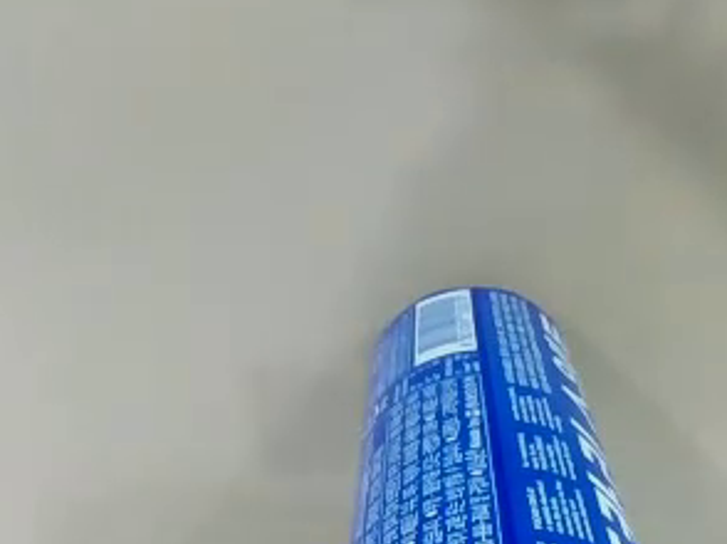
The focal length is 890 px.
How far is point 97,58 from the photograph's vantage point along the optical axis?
0.764ft

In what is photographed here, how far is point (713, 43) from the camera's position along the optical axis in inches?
8.47

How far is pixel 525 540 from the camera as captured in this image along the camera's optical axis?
119 mm

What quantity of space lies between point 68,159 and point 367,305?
9.2 centimetres

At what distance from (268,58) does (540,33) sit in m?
0.069

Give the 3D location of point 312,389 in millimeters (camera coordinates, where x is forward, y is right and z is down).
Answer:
(242, -14, 32)

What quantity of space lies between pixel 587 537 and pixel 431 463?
0.032 metres

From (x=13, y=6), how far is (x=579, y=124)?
0.157m

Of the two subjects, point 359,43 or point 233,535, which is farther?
point 233,535

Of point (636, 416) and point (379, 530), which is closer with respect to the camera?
point (379, 530)

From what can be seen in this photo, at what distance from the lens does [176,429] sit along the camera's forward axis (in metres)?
0.248

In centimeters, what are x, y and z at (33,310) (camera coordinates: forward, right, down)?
(24.7, -9.5, 0.9)

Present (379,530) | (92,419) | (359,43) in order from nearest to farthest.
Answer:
(379,530) < (359,43) < (92,419)

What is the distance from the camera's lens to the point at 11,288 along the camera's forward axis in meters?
0.246

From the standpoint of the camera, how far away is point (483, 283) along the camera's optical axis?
0.761 ft

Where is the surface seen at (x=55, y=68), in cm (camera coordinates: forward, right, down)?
(23.4, -8.5, -5.7)

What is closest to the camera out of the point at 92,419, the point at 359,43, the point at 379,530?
the point at 379,530

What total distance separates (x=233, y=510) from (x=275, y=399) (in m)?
0.037

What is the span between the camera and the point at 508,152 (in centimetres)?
22.6

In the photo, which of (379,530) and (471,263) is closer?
(379,530)

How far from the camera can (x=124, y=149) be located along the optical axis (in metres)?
0.236

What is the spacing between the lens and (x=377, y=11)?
0.223 metres

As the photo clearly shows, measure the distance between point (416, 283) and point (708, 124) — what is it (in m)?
0.087
